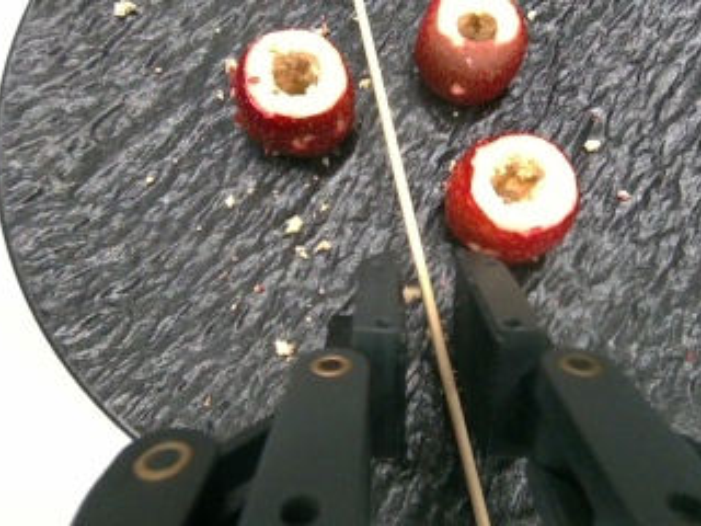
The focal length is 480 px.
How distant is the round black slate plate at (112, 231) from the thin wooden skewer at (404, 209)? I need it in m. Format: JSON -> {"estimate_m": 0.073}
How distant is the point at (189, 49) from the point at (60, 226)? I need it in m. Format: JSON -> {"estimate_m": 0.060}
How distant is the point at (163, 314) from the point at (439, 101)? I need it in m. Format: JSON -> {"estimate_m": 0.092}
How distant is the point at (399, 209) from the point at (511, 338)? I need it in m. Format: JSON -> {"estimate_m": 0.064}
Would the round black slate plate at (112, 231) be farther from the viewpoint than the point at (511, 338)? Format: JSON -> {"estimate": true}
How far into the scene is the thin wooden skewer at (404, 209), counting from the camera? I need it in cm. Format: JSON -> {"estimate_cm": 12.6}
